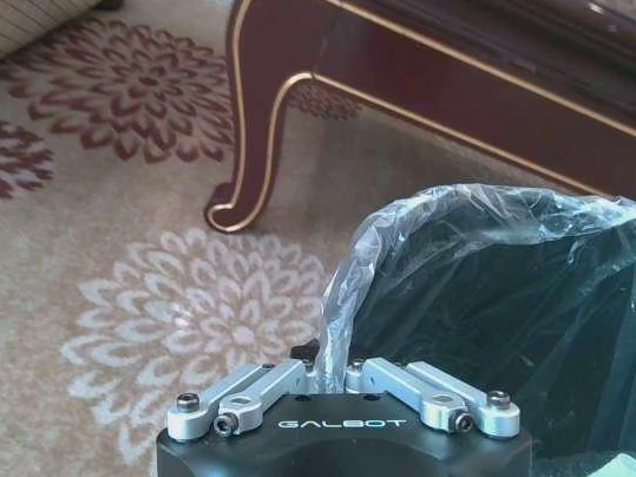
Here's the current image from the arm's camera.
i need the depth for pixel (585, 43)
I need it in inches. It's about 20.4 in away.
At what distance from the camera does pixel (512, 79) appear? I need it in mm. 569 mm from the camera.
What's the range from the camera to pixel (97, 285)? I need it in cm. About 62.6 cm from the camera.
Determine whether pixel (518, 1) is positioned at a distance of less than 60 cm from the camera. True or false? true
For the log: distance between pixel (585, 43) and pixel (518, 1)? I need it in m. roughly 0.094 m
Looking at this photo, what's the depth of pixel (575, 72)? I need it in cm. Pixel (575, 72) sits about 55.3 cm away.
